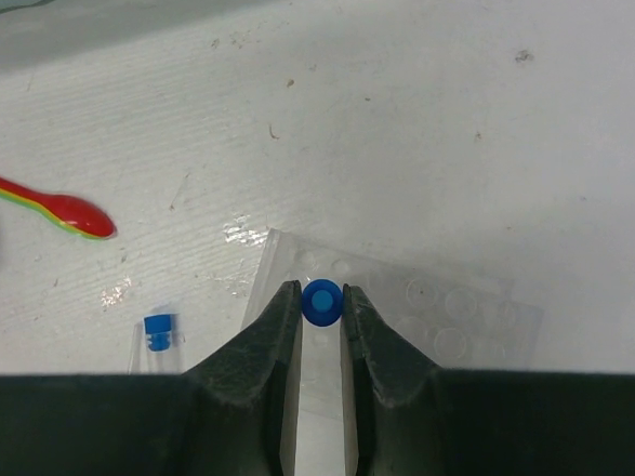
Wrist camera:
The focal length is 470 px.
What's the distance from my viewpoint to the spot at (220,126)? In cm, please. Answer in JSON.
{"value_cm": 25.1}
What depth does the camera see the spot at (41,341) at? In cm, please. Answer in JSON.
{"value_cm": 24.2}
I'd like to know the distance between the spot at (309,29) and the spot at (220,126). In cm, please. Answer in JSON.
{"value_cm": 7.2}
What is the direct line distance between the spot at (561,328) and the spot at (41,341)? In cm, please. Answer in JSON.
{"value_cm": 27.2}
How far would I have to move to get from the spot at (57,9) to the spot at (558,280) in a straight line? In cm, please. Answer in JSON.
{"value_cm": 30.6}
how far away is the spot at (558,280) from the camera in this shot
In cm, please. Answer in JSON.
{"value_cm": 24.9}
